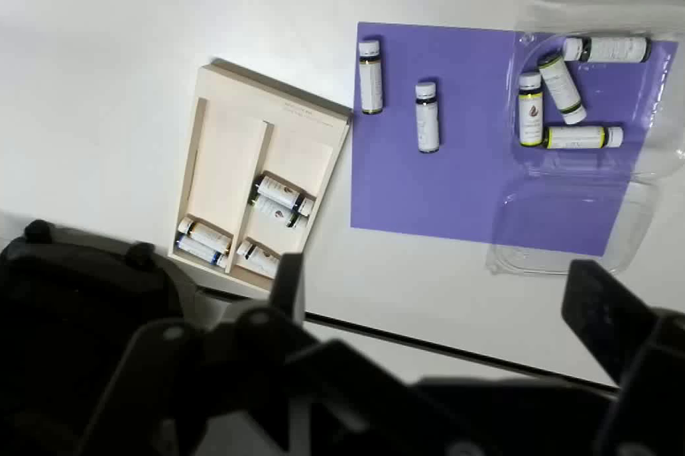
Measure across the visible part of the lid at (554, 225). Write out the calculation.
Physical span: about 17.9 cm
Edge pixels: (494, 223), (645, 230)
Span in pixels = sqrt((645 - 494)^2 + (230 - 223)^2) = 151 px
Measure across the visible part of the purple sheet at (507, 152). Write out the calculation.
Physical span: about 25.8 cm
Edge pixels: (501, 243), (517, 32)
Span in pixels = sqrt((517 - 501)^2 + (243 - 32)^2) = 212 px
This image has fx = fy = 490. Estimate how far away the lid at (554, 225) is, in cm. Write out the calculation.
Distance = focal length * physical span / span in pixels = 490 * 17.9 / 151 = 58.1 cm
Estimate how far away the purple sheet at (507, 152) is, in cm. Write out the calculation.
Distance = focal length * physical span / span in pixels = 490 * 25.8 / 212 = 59.6 cm
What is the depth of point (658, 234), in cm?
59.5
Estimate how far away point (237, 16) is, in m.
0.55
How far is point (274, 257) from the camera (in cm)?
69.2
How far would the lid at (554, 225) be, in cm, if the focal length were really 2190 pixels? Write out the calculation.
Distance = focal length * physical span / span in pixels = 2190 * 17.9 / 151 = 259.6 cm
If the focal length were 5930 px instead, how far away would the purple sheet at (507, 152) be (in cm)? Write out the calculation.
Distance = focal length * physical span / span in pixels = 5930 * 25.8 / 212 = 721.7 cm
